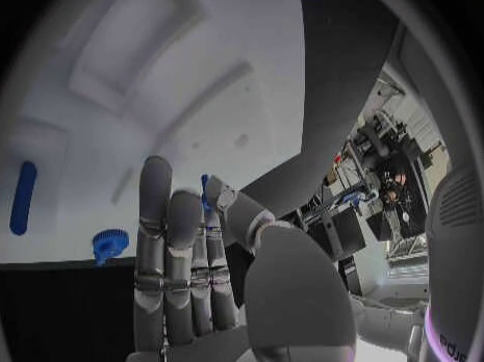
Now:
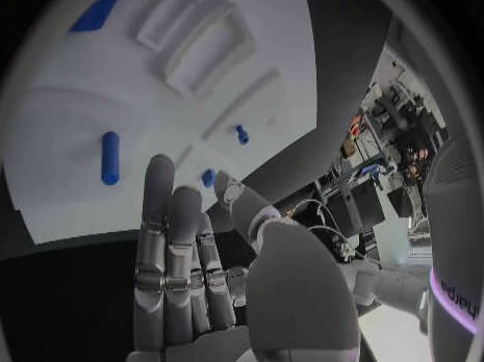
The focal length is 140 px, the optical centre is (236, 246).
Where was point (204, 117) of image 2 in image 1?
[144, 130]
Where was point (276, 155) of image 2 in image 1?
[252, 183]
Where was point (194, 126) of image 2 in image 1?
[132, 143]
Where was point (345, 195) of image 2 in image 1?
[325, 222]
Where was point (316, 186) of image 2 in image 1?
[298, 214]
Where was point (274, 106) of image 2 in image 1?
[246, 118]
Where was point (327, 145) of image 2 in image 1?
[311, 173]
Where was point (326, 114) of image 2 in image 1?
[313, 137]
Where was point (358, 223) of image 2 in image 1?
[338, 249]
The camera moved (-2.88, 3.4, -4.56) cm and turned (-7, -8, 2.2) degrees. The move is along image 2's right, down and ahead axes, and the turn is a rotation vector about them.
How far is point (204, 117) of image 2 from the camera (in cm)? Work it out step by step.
In image 1: (144, 130)
Lens distortion: too large to triangulate
Estimated depth ~ 12.8 cm
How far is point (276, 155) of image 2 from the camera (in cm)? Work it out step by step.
In image 1: (252, 183)
Lens distortion: too large to triangulate
Estimated depth ~ 27.4 cm
